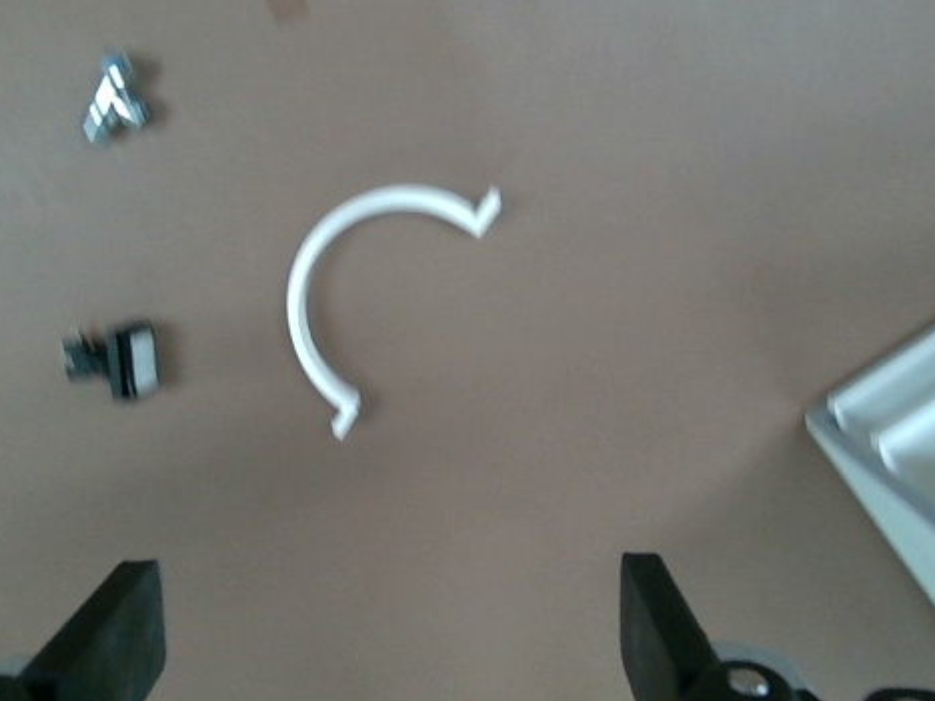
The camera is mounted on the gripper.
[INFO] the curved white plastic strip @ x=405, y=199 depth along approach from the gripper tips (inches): 14
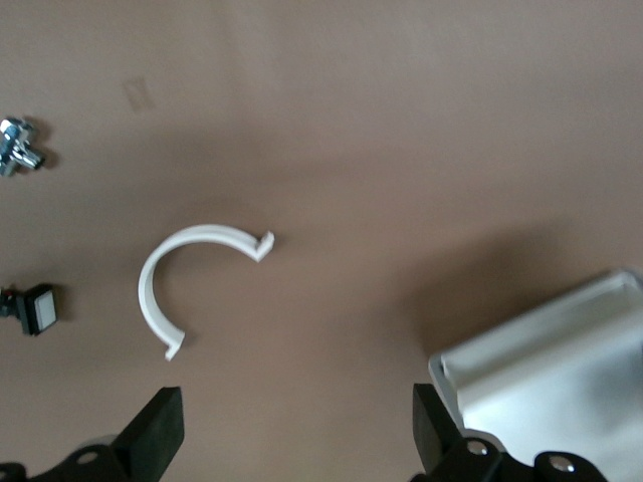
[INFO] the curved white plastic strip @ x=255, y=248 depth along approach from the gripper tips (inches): 10
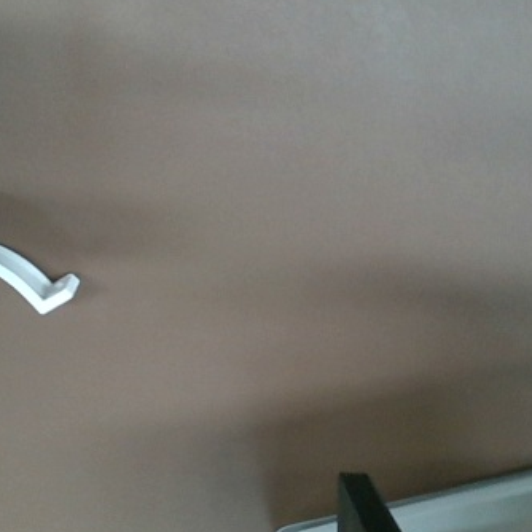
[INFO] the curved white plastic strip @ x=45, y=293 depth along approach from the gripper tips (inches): 9
